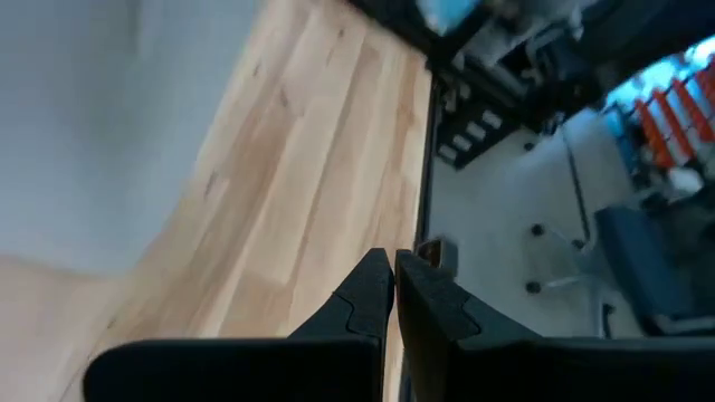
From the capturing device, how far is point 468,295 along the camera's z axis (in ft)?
0.245

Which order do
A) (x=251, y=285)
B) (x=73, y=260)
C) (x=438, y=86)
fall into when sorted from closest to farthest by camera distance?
(x=73, y=260), (x=251, y=285), (x=438, y=86)

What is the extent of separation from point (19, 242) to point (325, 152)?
0.291m

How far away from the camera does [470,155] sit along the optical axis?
2.703 feet

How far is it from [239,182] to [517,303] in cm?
167.4

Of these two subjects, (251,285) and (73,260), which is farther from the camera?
(251,285)

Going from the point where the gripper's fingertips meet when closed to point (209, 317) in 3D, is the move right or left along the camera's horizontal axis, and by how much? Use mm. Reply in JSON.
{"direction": "left", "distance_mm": 136}

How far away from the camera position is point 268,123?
42.1 cm

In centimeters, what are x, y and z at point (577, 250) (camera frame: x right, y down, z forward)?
(126.1, 26.5, 209.3)

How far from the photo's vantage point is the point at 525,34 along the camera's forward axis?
0.594 metres

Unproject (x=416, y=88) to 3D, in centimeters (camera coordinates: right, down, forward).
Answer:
(9.4, -19.7, 61.2)

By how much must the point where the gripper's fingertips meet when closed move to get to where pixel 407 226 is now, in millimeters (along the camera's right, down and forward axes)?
(49, 8, 352)

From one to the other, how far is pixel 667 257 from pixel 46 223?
228.0 cm

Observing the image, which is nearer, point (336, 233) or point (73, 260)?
point (73, 260)

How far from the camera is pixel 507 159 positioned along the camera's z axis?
224.3cm

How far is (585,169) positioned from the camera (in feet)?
9.187

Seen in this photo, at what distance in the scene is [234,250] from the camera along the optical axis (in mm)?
335

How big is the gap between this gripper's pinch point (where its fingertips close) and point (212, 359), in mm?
79

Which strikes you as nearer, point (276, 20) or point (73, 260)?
point (73, 260)

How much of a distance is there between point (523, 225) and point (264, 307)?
1.957m

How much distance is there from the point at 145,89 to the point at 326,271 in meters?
0.258

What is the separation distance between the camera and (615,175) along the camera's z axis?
3.069 metres

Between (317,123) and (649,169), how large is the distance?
3776 mm

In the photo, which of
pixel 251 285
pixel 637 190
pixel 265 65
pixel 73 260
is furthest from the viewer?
pixel 637 190

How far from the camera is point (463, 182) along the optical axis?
1897mm

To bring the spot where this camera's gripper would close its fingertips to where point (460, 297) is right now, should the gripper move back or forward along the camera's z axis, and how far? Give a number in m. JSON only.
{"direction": "back", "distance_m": 0.036}

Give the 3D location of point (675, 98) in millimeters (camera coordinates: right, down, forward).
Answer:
(2743, -927, 3119)
